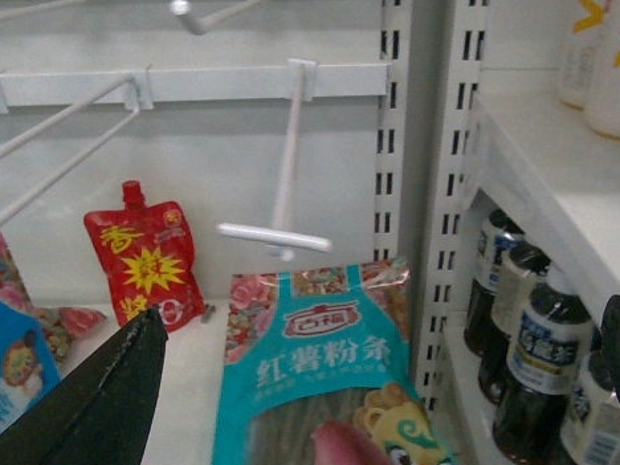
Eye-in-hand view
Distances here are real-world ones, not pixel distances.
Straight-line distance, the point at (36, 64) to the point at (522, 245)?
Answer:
47.6 centimetres
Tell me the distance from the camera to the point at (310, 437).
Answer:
41.9 centimetres
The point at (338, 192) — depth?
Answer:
57.6 centimetres
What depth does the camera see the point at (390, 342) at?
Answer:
50.2 centimetres
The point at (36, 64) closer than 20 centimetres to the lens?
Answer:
no
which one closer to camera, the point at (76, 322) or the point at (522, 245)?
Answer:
the point at (522, 245)
